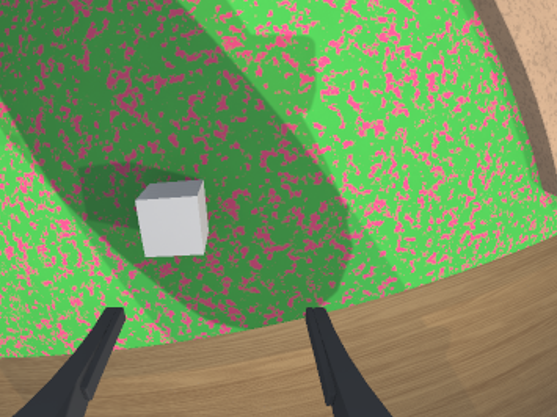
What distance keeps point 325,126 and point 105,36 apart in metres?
0.14

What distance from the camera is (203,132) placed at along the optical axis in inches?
7.70

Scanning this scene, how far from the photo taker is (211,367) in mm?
1119

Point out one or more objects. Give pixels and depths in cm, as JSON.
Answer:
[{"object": "box", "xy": [545, 44], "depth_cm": 17.2}, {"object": "cube", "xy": [173, 218], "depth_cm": 17.6}]

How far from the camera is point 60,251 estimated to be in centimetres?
20.9

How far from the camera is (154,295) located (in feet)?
0.75

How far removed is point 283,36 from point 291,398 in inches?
51.91

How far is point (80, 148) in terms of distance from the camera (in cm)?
18.9

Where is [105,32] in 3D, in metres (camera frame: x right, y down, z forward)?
(-0.097, -0.103, 0.169)

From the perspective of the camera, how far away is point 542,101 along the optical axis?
0.608 feet

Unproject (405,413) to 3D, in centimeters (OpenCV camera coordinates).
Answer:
(58.9, 91.3, 133.9)

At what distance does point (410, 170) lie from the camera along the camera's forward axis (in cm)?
21.7

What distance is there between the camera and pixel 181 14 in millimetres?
171
